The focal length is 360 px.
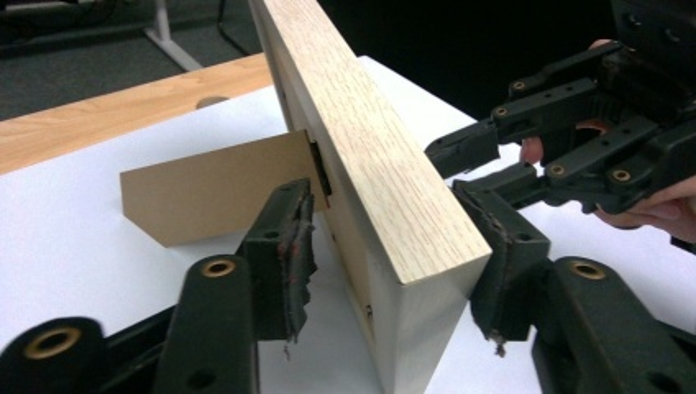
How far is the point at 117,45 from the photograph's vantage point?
63.15 inches

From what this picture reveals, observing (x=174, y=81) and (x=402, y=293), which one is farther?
(x=174, y=81)

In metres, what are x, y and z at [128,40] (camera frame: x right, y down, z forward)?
(-1.024, -0.734, 1.649)

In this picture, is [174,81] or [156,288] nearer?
[156,288]

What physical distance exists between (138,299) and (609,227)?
460mm

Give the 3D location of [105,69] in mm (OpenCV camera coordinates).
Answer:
(-1005, -529, 1464)

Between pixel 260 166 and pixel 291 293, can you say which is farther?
pixel 260 166

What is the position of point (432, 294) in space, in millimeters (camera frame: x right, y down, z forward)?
(18, 21, 77)

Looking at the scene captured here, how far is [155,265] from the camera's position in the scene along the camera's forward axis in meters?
0.258

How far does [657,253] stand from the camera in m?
0.379

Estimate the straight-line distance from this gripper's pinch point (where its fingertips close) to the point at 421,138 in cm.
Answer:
34.9

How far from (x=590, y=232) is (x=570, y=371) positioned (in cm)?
38.4

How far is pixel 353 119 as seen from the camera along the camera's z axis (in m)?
0.102

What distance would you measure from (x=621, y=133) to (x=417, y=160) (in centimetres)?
11.8

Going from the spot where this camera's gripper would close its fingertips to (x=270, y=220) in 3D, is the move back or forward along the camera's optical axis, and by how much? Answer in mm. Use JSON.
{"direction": "back", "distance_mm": 23}

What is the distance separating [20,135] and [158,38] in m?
1.575

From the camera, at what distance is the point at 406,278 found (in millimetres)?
71

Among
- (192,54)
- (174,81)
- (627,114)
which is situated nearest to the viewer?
(627,114)

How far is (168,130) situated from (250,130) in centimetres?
8.0

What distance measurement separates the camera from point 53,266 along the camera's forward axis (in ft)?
0.794

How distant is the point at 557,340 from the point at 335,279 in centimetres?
22.0

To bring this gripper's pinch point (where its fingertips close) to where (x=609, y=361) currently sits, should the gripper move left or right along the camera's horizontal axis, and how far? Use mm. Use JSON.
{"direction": "right", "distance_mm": 31}

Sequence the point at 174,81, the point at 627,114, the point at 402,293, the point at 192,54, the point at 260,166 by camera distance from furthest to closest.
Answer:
the point at 192,54 > the point at 174,81 > the point at 260,166 > the point at 627,114 > the point at 402,293

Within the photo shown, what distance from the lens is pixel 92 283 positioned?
24.0 cm

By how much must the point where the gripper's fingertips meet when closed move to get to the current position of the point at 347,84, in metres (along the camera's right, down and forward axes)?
(-0.005, -0.033, 0.010)

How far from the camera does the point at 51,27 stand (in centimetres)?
155.3

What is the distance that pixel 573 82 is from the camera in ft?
0.574
